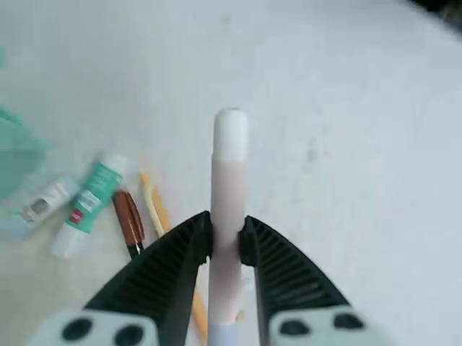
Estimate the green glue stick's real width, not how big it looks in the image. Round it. 2 cm or so.
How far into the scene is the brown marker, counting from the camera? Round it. That's 25 cm.
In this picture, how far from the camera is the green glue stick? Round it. 24 cm from the camera.
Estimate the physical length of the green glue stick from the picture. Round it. It measures roughly 8 cm.
